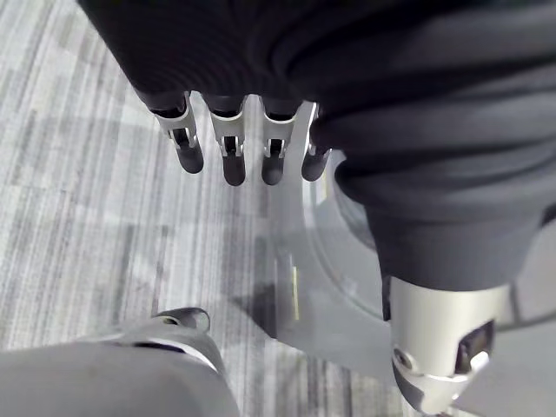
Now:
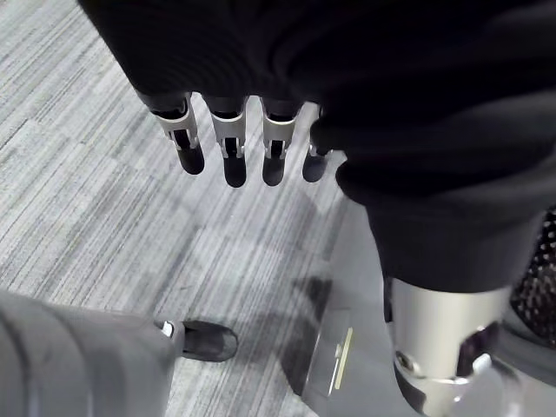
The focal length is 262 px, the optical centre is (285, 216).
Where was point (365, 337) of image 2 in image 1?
[309, 270]
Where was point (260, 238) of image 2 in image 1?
[197, 217]
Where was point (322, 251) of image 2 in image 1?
[258, 210]
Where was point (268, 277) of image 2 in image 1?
[217, 250]
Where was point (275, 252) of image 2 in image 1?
[216, 225]
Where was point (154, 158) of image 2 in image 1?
[58, 173]
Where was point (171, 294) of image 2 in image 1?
[129, 297]
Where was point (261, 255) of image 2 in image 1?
[203, 232]
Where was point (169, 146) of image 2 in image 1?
[71, 156]
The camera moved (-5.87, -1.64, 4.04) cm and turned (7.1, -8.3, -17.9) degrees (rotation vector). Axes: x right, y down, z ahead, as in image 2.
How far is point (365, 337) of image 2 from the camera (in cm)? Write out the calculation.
Match in image 1: (309, 270)
Lens distortion: small
Corrected for the turn = (309, 270) rotated by (-7.1, 8.3, 17.9) degrees = (325, 317)
Parallax in x = 325 − 365 = -40 px
Pixels from centre = 325 − 285 = 40 px
Depth = (focal length × move right − pixels from centre × move ahead) / parallax = (262 × (-5.87) − 40 × 4.04) / (-40) = (-1537.94 − 161.6) / (-40) = -1699.54 / (-40) = 42.5 cm
